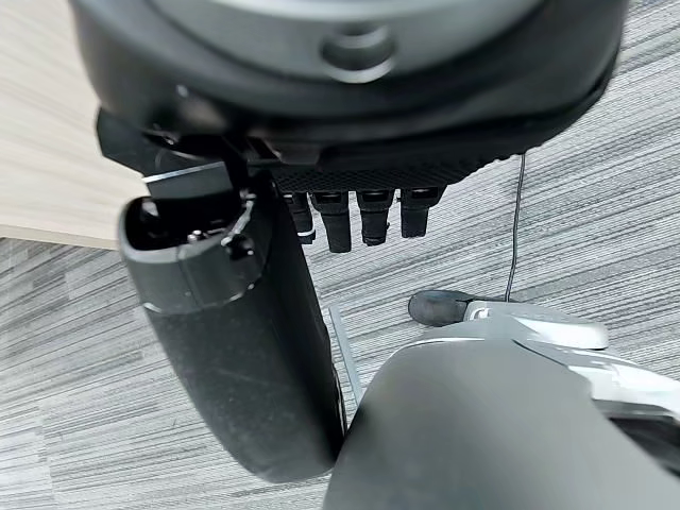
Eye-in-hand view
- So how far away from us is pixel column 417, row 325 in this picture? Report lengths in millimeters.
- 596 millimeters
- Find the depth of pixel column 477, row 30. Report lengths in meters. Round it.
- 0.04 meters
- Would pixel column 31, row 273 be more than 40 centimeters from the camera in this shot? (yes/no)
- yes
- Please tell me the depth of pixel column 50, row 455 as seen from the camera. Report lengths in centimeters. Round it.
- 94 centimeters
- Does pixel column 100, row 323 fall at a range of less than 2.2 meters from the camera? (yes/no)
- yes
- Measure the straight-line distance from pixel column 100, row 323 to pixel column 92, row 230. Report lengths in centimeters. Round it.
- 71 centimeters
